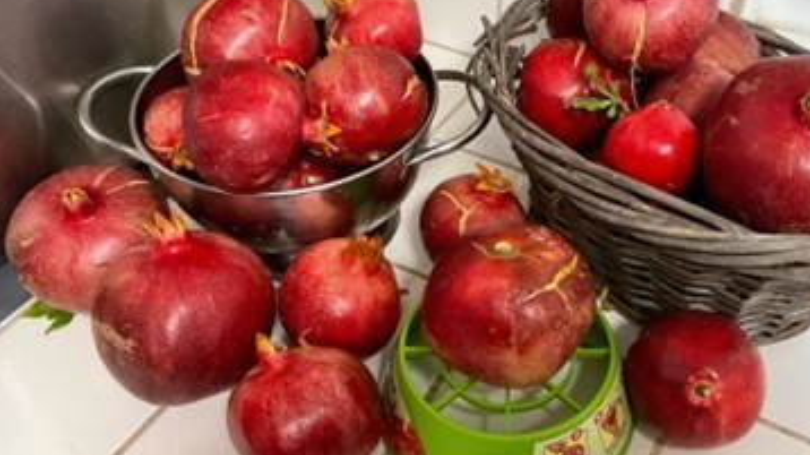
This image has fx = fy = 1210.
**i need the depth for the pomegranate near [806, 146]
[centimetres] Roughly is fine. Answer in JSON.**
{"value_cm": 77}

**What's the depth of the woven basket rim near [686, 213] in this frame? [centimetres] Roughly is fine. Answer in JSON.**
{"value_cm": 78}

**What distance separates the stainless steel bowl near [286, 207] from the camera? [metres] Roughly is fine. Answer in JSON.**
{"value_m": 0.87}

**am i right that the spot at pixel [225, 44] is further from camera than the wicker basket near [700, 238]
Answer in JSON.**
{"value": true}

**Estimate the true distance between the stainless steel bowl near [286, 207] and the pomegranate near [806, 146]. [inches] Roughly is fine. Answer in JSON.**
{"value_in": 14}

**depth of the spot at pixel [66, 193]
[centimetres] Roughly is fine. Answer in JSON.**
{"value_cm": 87}

